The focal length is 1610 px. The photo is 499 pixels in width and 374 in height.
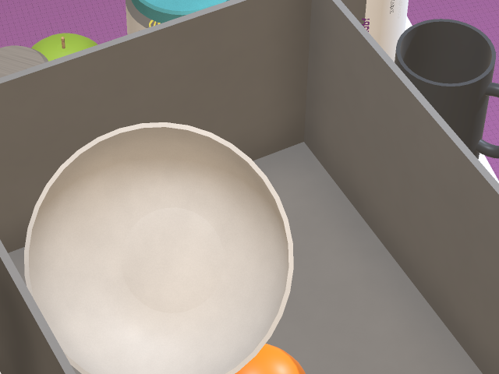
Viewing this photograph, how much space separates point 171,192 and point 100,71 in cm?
11.6

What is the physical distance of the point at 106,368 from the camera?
101.5 centimetres

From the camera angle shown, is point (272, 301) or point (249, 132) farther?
point (249, 132)

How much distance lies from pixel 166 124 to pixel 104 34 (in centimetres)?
150.5

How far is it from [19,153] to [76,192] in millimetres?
106

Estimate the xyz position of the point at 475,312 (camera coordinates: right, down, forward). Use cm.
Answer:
(15.4, 8.5, 109.5)

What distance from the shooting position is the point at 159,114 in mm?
1165

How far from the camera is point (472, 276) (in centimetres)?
108.1

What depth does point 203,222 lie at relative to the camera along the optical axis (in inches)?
40.95

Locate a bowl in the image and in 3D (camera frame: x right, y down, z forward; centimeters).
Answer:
(159, 254), at (-5.8, 4.4, 104.4)

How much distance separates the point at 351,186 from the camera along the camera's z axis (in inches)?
47.82

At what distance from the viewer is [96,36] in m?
2.48

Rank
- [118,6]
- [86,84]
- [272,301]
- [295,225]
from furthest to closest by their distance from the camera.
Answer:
[118,6]
[295,225]
[86,84]
[272,301]

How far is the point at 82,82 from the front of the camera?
110.5 cm

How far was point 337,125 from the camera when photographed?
1.20 meters

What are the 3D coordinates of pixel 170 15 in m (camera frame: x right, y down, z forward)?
(-0.058, -0.126, 1.179)

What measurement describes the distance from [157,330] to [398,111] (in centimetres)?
22.3

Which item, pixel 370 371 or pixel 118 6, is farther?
pixel 118 6
